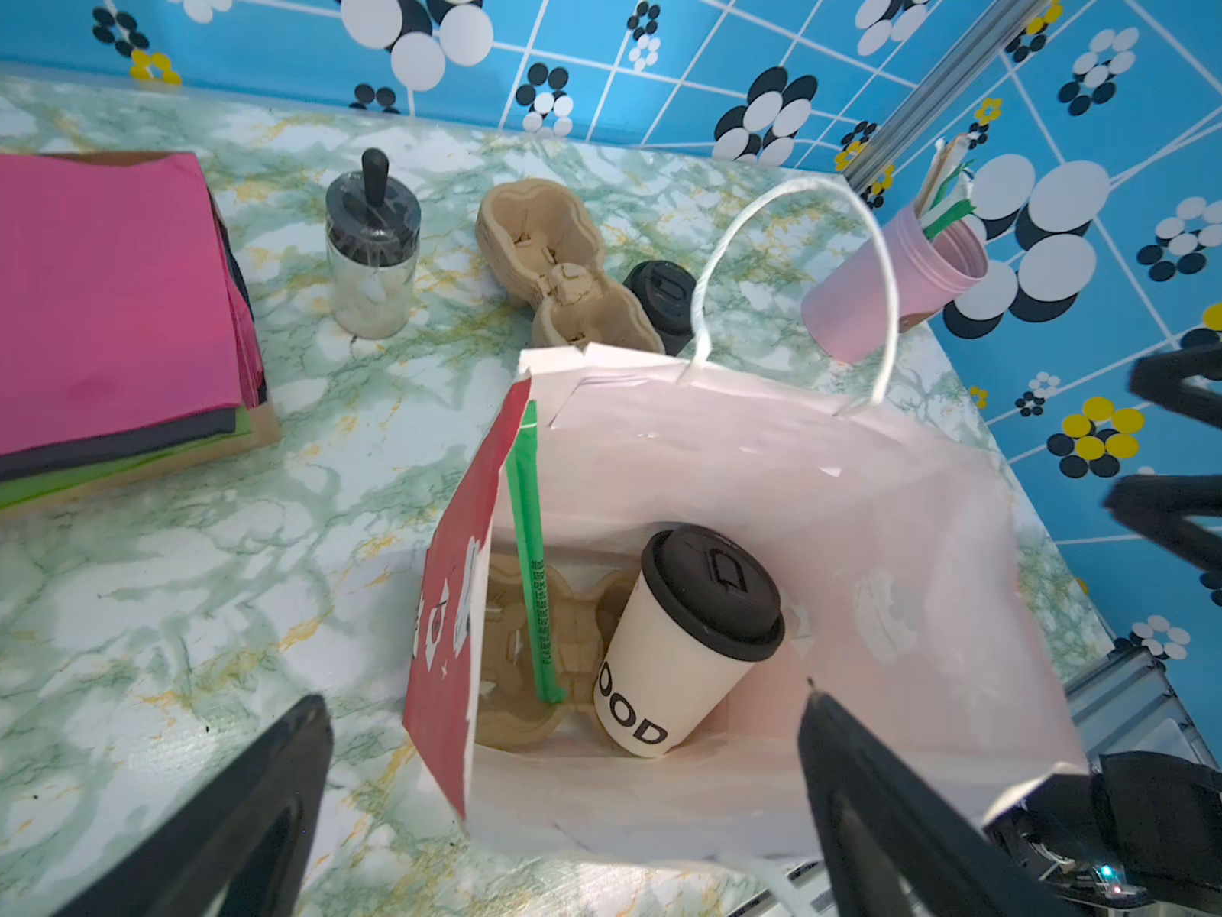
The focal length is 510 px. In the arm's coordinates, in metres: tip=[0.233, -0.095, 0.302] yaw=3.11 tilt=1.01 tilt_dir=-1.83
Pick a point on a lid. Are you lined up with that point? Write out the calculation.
Lid: pixel (711, 584)
Spot straight below the gripper: (405, 724)
Offset right in the picture ~ 0.134 m
Offset up in the picture ~ 0.060 m
Picture right, in the arm's axes = (cos(yaw), sin(yaw)) = (cos(3.11), sin(3.11)) = (-1.000, 0.032)
Picture up, in the arm's axes = (-sin(yaw), cos(yaw)) = (-0.032, -1.000)
Move = offset right * picture right + offset up * picture up = 0.134 * (-1.000, 0.032) + 0.060 * (-0.032, -1.000) = (-0.136, -0.056) m
Goal = tip + move = (0.233, -0.095) + (-0.136, -0.056) = (0.097, -0.151) m
Length of the move = sqrt((-0.136)**2 + (-0.056)**2) = 0.147 m
Lined up (within 0.02 m)? 0.147 >= 0.02, so no
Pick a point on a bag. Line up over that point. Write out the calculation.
Bag: pixel (869, 510)
Spot straight below the gripper: (405, 724)
Offset right in the picture ~ 0.194 m
Offset up in the picture ~ 0.087 m
Picture right, in the arm's axes = (cos(yaw), sin(yaw)) = (cos(3.11), sin(3.11)) = (-1.000, 0.032)
Picture up, in the arm's axes = (-sin(yaw), cos(yaw)) = (-0.032, -1.000)
Move = offset right * picture right + offset up * picture up = 0.194 * (-1.000, 0.032) + 0.087 * (-0.032, -1.000) = (-0.197, -0.081) m
Goal = tip + move = (0.233, -0.095) + (-0.197, -0.081) = (0.036, -0.176) m
Length of the move = sqrt((-0.197)**2 + (-0.081)**2) = 0.213 m
Lined up to begin with (within 0.02 m)? 0.213 >= 0.02, so no
